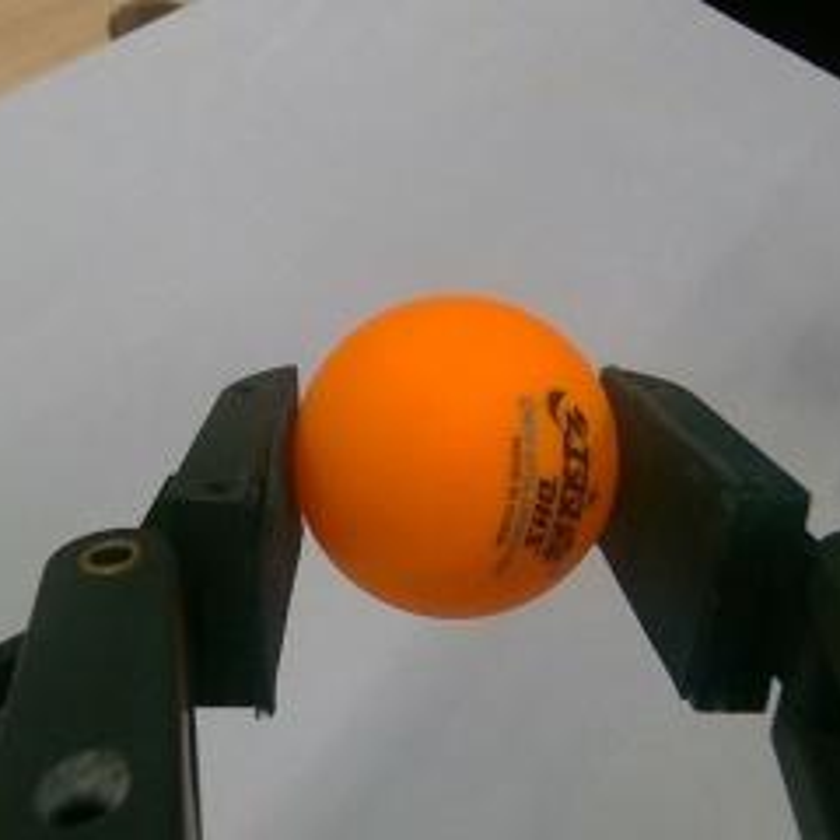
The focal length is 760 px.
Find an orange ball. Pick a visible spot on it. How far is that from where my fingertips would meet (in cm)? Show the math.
Where the fingertips would meet: at (439, 433), depth ≈ 11.2 cm
Orange ball: at (456, 456), depth ≈ 8.1 cm
Forward = object depth − fingertip depth = 8.1 − 11.2 = -3.1 cm
Right of the fingertips ≈ -0.1 cm
Down from the fingertips ≈ 0.2 cm
Total distance = √(forward² + right² + down²) = √((-3.1)² + (-0.1)² + 0.2²) = 3.1 cm
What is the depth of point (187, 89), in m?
0.34
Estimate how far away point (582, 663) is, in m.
0.24
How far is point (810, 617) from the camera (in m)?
0.07
